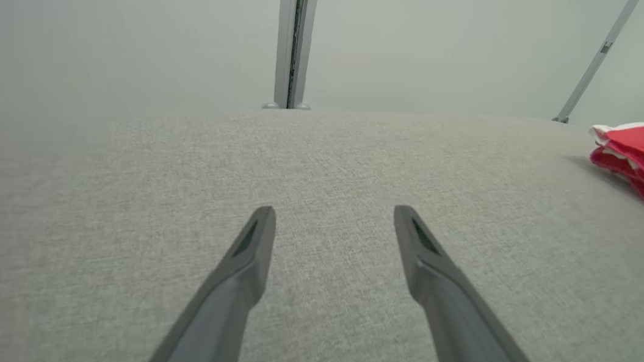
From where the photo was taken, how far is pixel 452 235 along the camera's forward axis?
0.18m

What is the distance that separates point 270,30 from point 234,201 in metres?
0.51

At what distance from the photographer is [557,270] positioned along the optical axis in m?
0.17

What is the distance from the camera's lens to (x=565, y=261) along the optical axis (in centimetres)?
17.4

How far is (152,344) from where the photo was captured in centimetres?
10.8

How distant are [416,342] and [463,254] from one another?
67 millimetres

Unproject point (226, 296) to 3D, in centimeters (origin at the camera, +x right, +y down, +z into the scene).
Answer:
(-2.3, 2.7, 7.1)

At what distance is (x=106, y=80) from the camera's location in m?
0.55

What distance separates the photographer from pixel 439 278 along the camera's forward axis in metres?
0.07

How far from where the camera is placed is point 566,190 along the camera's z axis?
0.830ft

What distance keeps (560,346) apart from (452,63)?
2.527 feet

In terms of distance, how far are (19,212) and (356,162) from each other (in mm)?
200

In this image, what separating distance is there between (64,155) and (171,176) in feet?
0.24

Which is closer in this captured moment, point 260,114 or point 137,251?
point 137,251

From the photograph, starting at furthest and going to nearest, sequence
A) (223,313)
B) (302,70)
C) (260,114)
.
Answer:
1. (302,70)
2. (260,114)
3. (223,313)

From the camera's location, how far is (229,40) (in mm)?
575

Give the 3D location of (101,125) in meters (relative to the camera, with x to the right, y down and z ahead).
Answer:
(-0.172, -0.043, 0.242)

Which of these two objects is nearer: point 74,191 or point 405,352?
point 405,352

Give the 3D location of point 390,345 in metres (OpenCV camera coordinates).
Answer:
(0.028, 0.068, 0.118)

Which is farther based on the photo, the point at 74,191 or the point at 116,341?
the point at 74,191

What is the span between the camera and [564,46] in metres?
0.84

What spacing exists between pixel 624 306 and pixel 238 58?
638 millimetres

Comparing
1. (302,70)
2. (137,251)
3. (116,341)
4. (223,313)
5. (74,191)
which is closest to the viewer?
(223,313)
